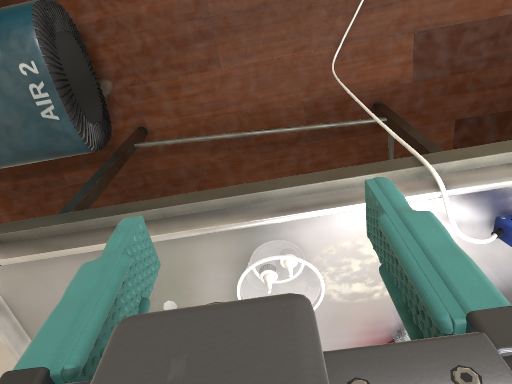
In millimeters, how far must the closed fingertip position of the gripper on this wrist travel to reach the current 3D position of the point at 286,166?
1179

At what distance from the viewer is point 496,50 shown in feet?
3.746

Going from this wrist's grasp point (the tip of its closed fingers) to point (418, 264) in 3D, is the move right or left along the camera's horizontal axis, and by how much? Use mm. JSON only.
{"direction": "right", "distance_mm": 45}

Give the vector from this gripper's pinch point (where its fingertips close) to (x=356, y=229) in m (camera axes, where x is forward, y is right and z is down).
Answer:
(0.343, 0.141, 0.038)

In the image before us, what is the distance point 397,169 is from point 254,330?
47.4 centimetres

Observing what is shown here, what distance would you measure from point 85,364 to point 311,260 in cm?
44.9

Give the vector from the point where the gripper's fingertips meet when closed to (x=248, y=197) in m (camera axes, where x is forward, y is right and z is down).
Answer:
(0.339, -0.011, -0.007)

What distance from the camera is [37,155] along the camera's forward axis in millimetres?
1043

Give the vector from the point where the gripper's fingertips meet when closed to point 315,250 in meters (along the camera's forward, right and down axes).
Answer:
(0.360, 0.086, 0.070)

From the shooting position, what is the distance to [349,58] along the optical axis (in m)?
1.150

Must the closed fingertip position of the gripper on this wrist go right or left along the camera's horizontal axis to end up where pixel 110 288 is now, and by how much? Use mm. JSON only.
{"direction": "left", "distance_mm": 47}

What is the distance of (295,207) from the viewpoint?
47.2cm

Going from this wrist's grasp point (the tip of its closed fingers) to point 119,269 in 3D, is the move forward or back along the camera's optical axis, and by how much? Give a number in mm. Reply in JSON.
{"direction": "back", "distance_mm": 34}

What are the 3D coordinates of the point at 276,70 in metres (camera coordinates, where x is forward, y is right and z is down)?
(1.166, 0.067, -0.396)

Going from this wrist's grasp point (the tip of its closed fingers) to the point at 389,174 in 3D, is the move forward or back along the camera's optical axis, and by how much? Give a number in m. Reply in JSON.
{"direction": "forward", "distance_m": 0.324}

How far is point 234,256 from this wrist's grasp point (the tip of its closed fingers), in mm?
374

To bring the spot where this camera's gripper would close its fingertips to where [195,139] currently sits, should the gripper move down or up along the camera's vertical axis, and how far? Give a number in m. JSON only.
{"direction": "up", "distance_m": 0.179}

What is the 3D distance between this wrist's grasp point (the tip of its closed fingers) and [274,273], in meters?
0.372

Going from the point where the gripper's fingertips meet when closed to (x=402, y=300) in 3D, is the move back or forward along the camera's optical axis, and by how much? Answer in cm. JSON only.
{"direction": "back", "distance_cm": 4.0}

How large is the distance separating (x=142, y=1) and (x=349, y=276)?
100.0 centimetres
